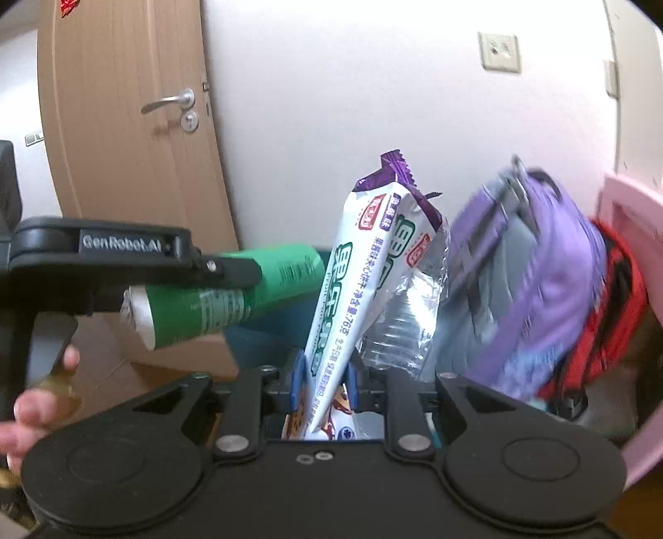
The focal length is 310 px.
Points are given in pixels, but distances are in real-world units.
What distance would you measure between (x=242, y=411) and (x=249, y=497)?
0.028 meters

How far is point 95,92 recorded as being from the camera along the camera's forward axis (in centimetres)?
61.0

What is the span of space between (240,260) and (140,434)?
0.496ft

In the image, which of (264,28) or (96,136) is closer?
(264,28)

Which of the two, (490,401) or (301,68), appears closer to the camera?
(490,401)

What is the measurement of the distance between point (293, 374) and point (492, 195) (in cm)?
49.3

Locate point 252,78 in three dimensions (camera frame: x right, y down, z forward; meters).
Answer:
(-0.184, -0.505, 0.637)

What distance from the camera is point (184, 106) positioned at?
24.54 inches

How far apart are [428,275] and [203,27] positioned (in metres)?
0.896

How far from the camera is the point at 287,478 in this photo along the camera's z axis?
4.7 cm

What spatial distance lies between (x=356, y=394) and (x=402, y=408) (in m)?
0.027

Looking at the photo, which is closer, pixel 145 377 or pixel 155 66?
pixel 155 66

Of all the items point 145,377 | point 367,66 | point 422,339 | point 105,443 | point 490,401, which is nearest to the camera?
point 105,443

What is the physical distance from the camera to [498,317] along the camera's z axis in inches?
15.25

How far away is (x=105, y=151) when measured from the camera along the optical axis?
0.714 m

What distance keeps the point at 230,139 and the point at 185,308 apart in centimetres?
72.5

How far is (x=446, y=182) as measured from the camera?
0.618 m

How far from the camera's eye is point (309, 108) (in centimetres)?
64.2

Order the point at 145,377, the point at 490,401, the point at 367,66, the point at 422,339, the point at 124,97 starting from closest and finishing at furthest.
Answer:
the point at 490,401 < the point at 422,339 < the point at 367,66 < the point at 124,97 < the point at 145,377

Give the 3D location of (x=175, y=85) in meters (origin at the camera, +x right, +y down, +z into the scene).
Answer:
(-0.386, -0.498, 0.603)

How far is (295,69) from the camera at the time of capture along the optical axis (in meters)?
0.597

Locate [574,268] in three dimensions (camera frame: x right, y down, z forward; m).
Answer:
(0.334, -0.015, 0.314)

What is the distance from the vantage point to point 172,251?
5.07 inches
